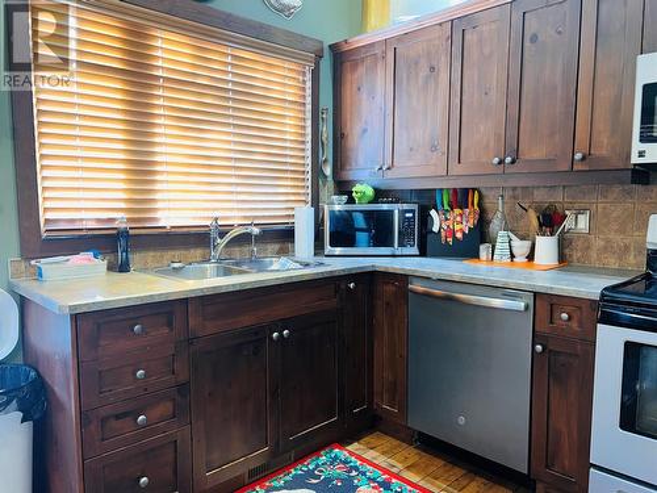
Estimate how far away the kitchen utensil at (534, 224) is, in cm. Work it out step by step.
Edges: (531, 207), (535, 237)
Actual span ≈ 15.8 cm
Span in pixels = √((535 - 531)² + (237 - 207)²) = 30 px
Focal length ≈ 470 px
Depth = focal length × actual span / span in pixels = 470 × 15.8 / 30 = 247.5 cm
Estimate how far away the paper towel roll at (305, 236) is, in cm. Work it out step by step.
Edges: (304, 206), (304, 260)
Actual span ≈ 31.6 cm
Span in pixels = 260 - 206 = 54 px
Depth = focal length × actual span / span in pixels = 470 × 31.6 / 54 = 275.0 cm
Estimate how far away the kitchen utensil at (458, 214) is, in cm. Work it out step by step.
Edges: (456, 188), (459, 240)
Actual span ≈ 29.0 cm
Span in pixels = √((459 - 456)² + (240 - 188)²) = 52 px
Depth = focal length × actual span / span in pixels = 470 × 29.0 / 52 = 262.1 cm
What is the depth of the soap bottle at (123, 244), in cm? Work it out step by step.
Edges: (122, 215), (124, 272)
Actual span ≈ 25.4 cm
Span in pixels = √((124 - 122)² + (272 - 215)²) = 57 px
Depth = focal length × actual span / span in pixels = 470 × 25.4 / 57 = 209.4 cm
